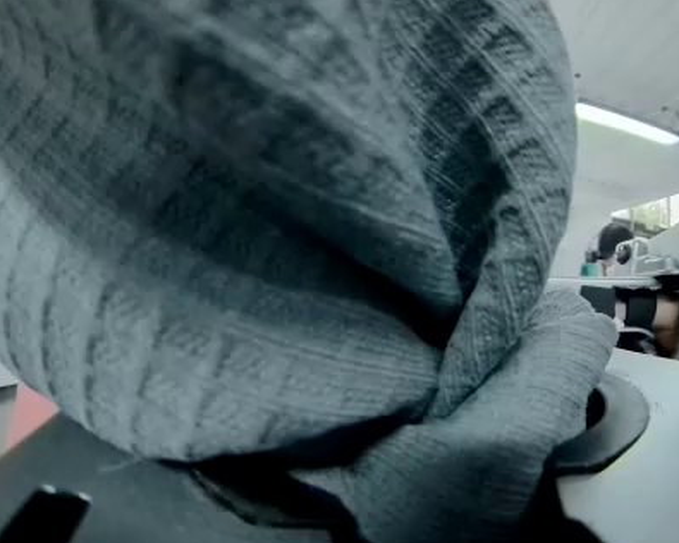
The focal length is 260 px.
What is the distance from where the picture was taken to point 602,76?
985mm

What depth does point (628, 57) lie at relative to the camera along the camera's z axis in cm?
69.2

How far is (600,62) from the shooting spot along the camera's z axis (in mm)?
881

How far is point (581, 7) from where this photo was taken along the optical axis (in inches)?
23.17

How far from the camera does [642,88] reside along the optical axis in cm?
84.0

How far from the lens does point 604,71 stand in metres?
0.933

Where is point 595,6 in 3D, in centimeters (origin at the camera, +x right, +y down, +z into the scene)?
(147.5, -157.6, 52.0)

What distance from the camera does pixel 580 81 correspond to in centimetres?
116.0

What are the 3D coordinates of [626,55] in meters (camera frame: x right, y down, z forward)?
(2.018, -1.491, 0.689)

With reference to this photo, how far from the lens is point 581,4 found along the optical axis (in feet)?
1.862

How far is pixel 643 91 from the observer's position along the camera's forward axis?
860mm
